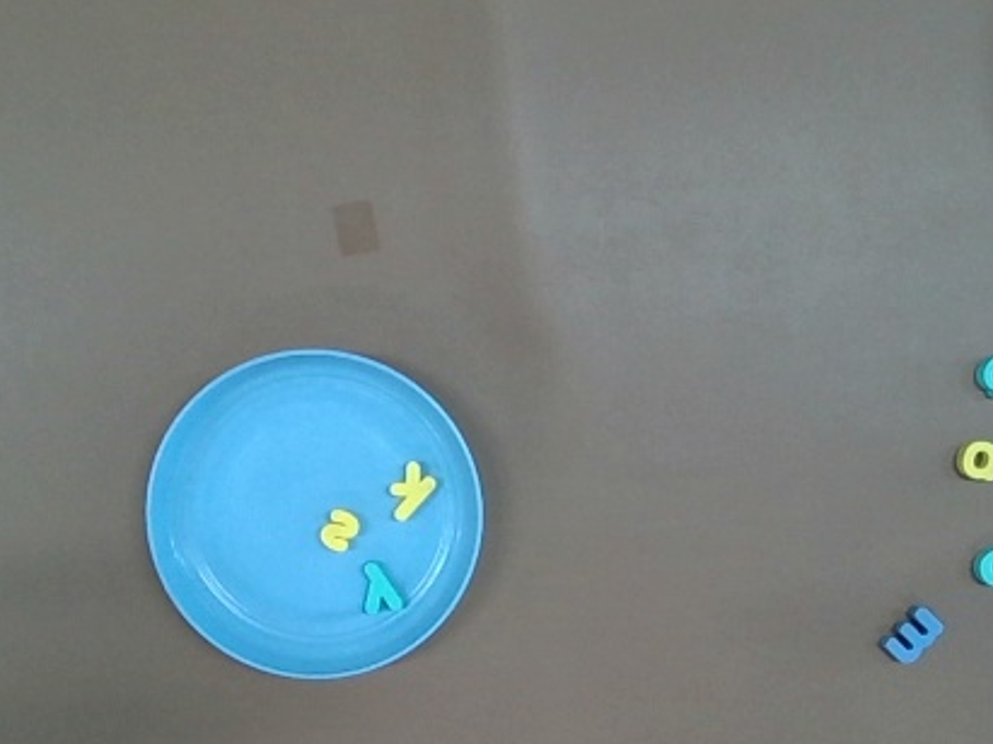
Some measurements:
The breadth of the blue plate is about 0.200 metres.
The distance from the camera to the blue plate is 0.572 metres.
